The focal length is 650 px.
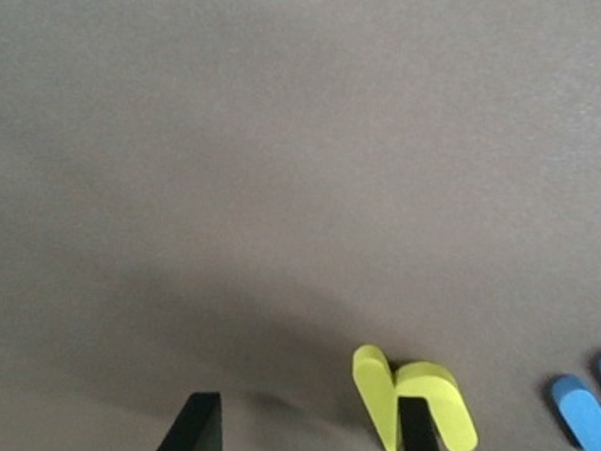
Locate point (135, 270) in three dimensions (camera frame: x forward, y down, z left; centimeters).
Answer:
(17.2, 1.1, 4.2)

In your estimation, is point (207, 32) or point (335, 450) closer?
point (207, 32)

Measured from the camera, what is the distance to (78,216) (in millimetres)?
171

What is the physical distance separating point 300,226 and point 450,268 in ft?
0.128

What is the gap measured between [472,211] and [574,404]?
55mm

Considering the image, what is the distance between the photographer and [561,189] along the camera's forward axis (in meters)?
0.155

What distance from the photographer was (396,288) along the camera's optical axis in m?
0.166

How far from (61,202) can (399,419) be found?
0.326 ft

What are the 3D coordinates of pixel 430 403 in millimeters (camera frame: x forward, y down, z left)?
(162, 44, -32)

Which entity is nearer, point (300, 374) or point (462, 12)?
point (462, 12)

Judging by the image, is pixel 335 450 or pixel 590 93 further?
pixel 335 450

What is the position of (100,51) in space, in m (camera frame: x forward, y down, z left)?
(0.160, -0.042, 0.048)

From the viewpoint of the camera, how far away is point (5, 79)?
16.5 centimetres

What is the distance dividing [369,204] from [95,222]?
7.0 centimetres

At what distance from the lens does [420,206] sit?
0.525 feet

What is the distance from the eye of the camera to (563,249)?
0.520ft

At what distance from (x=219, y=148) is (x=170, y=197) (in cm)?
1.8

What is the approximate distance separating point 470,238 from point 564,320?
0.033 metres

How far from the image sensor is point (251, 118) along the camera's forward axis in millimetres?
160

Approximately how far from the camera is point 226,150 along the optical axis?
162 mm

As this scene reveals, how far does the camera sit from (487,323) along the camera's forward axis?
0.165 m
